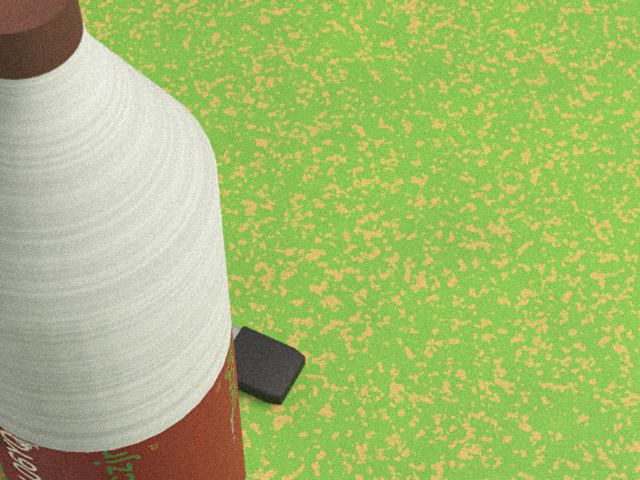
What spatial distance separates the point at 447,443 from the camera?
1.980 feet

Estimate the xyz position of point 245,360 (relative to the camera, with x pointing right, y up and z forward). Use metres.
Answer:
(-0.033, -0.053, 0.615)

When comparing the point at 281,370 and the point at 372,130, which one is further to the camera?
the point at 372,130

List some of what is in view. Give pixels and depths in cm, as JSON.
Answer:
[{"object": "plug", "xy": [265, 365], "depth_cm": 61.4}]

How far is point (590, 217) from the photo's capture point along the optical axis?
67.1cm

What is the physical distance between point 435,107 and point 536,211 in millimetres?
79

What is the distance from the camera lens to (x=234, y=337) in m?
0.624

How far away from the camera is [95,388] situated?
1.307 feet

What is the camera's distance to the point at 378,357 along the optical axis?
62.7 centimetres

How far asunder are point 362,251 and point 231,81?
0.123m

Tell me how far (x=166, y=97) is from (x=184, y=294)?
55 millimetres

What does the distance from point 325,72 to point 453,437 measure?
0.701 ft

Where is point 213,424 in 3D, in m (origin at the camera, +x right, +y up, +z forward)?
(-0.035, -0.061, 0.462)

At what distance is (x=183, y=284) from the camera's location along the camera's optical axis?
384mm

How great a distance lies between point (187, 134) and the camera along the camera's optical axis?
0.385 m

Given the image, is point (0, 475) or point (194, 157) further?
point (0, 475)

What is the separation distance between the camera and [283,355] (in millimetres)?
617

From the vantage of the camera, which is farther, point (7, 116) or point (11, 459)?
point (11, 459)
